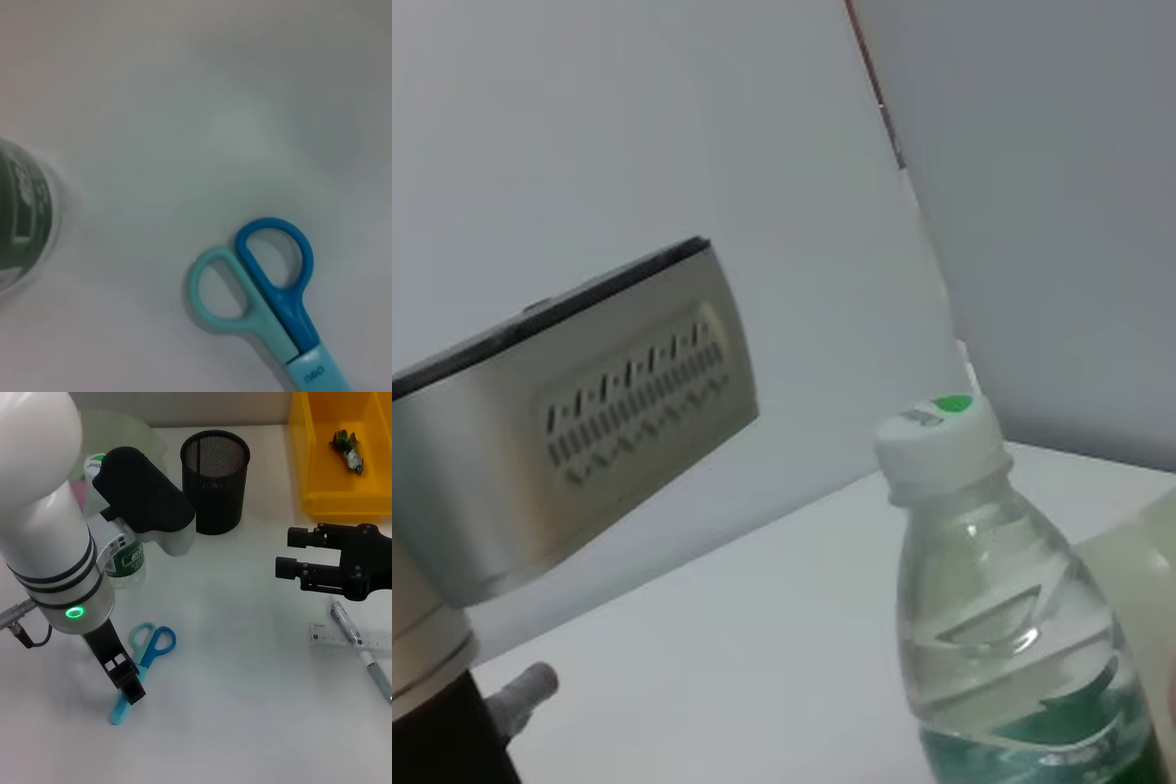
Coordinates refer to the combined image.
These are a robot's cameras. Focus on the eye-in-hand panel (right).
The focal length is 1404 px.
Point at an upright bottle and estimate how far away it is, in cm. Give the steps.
Pixel: (1021, 715)
Edge pixels: (910, 699), (1123, 634)
Apparent span = √((1123 - 910)² + (699 - 634)²) = 223 px
True span ≈ 5.8 cm
Distance = focal length × true span / apparent span = 1404 × 5.8 / 223 = 36.5 cm
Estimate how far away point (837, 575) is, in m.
0.79
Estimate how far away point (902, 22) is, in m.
0.86
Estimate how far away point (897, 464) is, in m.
0.36
